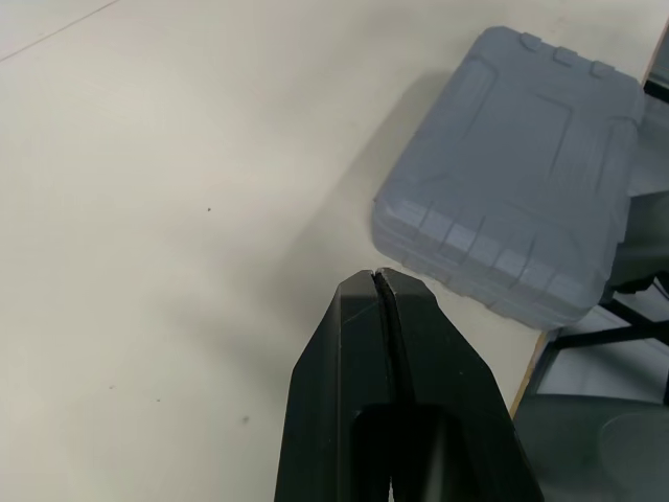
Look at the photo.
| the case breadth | 119 mm |
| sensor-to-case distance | 206 mm |
